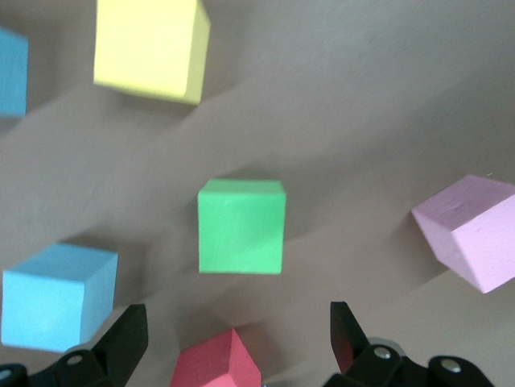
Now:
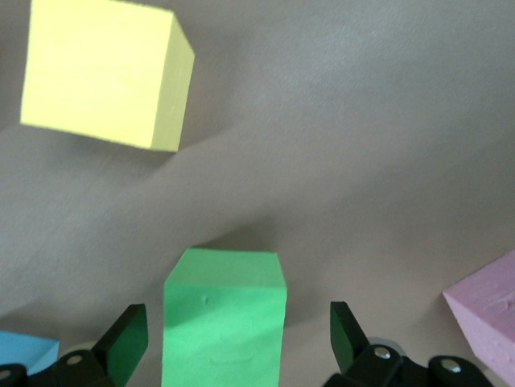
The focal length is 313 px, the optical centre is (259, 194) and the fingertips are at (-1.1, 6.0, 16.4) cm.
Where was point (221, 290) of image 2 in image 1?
[238, 197]
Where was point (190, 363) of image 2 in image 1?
[218, 251]
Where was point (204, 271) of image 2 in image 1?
[225, 188]
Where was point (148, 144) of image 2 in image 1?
[183, 92]
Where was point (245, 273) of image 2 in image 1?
[255, 188]
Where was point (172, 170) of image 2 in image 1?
[196, 119]
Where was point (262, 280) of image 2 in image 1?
[267, 190]
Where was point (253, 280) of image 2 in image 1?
[261, 190]
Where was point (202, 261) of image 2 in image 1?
[223, 184]
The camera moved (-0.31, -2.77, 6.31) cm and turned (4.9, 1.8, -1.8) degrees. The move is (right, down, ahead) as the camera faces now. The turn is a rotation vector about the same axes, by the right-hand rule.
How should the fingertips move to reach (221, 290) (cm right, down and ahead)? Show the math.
Same point in image 1: (238, 197)
Lens distortion: small
Without the rotation = (238, 197) rotated by (-4.9, -1.8, 1.8) degrees = (227, 223)
Shift in y = 223 - 290 = -67 px
Pixels from centre = 223 - 194 = 29 px
Depth = (focal length · move down - pixels from centre · move ahead) / shift = (313 · (-2.77) - 29 · 6.31) / (-67) = (-867.01 - 182.99) / (-67) = -1050 / (-67) = 15.7 cm
Right of the camera = (x - centre x) · depth / focal length = (221 - 259) · 15.7 / 313 = -1.9 cm
Down from the camera = (y - centre y) · depth / focal length = (290 - 194) · 15.7 / 313 = 4.8 cm
From the fingertips = (right, down, depth) - fingertips = (-1.9, 4.8, 15.7) - (-1.1, 6.0, 16.4) = (-0.8, -1.2, -0.7) cm
If I closed now, would that point be between the fingertips? maybe
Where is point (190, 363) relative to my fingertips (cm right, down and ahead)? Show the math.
Same point in image 1: (218, 251)
Lens distortion: small
Without the rotation = (218, 251) rotated by (-4.9, -1.8, 1.8) degrees = (205, 278)
Shift in y = 278 - 363 = -85 px
Pixels from centre = 278 - 194 = 84 px
Depth = (focal length · move down - pixels from centre · move ahead) / shift = (313 · (-2.77) - 84 · 6.31) / (-85) = (-867.01 - 530.04) / (-85) = -1397.05 / (-85) = 16.4 cm
Right of the camera = (x - centre x) · depth / focal length = (190 - 259) · 16.4 / 313 = -3.6 cm
Down from the camera = (y - centre y) · depth / focal length = (363 - 194) · 16.4 / 313 = 8.9 cm
From the fingertips = (right, down, depth) - fingertips = (-3.6, 8.9, 16.4) - (-1.1, 6.0, 16.4) = (-2.5, 2.9, 0.0) cm
If I closed now, would that point be between the fingertips? no
